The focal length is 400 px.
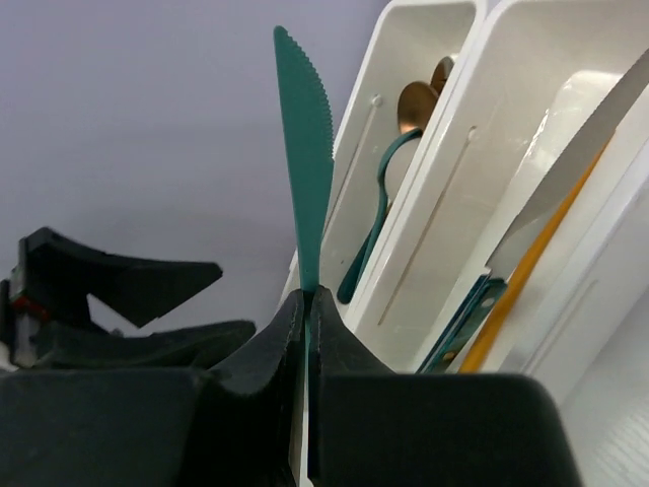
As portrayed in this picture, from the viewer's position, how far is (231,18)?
31.5 centimetres

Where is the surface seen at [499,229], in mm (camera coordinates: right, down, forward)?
(96, -9, 222)

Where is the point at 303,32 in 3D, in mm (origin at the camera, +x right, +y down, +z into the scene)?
(-20, -182, 340)

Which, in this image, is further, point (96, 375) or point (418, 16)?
point (418, 16)

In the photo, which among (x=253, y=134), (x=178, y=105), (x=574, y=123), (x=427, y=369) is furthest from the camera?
(x=253, y=134)

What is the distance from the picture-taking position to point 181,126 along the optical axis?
335mm

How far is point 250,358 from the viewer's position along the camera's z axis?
0.084m

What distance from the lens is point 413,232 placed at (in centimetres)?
21.2

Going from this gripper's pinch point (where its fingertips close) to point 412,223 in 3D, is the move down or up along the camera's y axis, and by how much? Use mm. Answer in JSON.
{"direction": "up", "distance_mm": 31}

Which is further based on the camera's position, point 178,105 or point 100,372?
point 178,105

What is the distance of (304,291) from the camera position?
0.138 metres

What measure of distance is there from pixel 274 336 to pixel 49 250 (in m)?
0.212

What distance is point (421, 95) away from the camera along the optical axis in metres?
0.253

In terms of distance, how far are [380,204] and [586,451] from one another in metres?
0.180

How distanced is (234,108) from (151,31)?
0.268ft

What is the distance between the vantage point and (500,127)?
201 mm

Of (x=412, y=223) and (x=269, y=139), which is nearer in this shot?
(x=412, y=223)

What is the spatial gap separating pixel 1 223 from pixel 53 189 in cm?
4.8

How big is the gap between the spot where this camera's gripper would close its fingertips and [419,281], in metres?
0.100

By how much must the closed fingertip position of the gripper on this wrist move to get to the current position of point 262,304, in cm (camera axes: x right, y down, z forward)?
(-6.6, 4.6, 29.6)

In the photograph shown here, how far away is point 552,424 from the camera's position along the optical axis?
3.1 centimetres

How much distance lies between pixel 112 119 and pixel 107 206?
0.074 metres

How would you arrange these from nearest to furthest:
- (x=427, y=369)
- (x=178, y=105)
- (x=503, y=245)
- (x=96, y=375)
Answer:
(x=96, y=375) < (x=503, y=245) < (x=427, y=369) < (x=178, y=105)

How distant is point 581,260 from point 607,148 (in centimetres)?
8.4

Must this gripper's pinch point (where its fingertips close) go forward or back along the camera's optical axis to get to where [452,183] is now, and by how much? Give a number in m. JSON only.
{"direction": "forward", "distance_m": 0.057}

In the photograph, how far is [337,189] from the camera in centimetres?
29.6

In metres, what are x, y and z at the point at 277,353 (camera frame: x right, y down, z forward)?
(-0.011, 0.023, 0.086)
